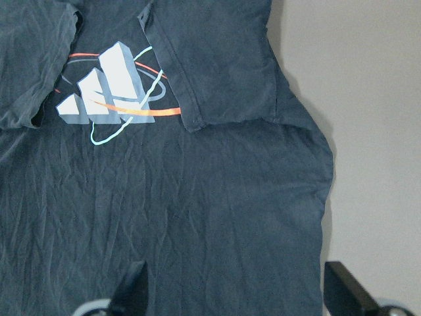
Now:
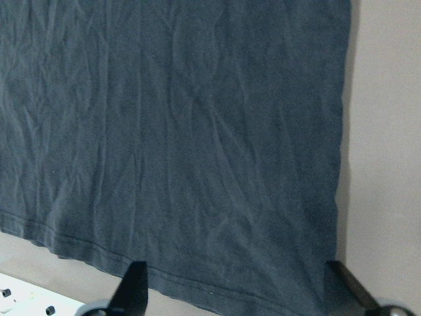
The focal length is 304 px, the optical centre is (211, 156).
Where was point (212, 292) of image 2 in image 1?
out of view
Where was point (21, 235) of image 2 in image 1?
out of view
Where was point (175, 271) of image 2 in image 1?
out of view
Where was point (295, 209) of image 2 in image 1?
out of view
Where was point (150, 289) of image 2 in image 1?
out of view
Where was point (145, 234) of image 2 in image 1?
out of view
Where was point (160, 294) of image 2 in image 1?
out of view
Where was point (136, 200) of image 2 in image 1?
out of view
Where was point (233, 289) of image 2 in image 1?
out of view
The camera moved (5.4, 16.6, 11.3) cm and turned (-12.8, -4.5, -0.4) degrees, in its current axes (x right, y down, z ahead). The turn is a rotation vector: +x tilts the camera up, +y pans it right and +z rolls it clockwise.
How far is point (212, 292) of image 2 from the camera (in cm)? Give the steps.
Match in image 1: out of view, so can't triangulate
Estimated depth ≈ 26.6 cm
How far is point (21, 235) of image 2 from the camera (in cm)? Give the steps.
Match in image 1: out of view, so can't triangulate
Estimated depth ≈ 36.3 cm
